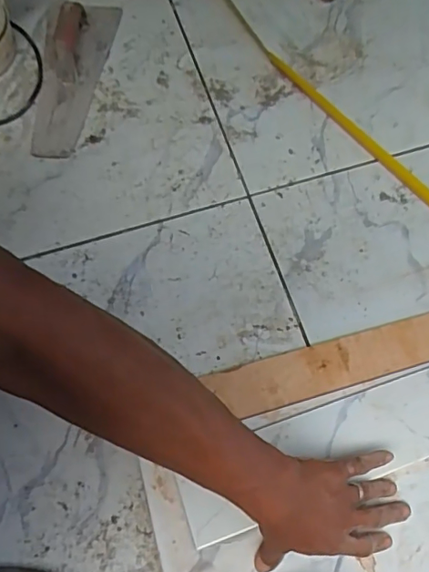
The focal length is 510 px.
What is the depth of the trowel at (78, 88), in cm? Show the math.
Endpoints: (84, 6), (62, 159)
Real span ≈ 22.0 cm
Span in pixels = √((84 − 62)² + (159 − 6)²) = 155 px
Depth = focal length × real span ÷ span in pixels = 510 × 22.0 ÷ 155 = 72.4 cm
